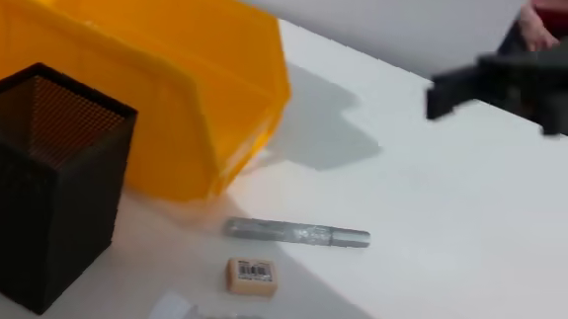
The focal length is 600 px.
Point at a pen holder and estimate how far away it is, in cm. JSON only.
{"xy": [30, 180], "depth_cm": 30.2}
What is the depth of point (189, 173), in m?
0.422
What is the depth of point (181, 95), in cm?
39.0
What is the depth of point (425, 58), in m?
0.795
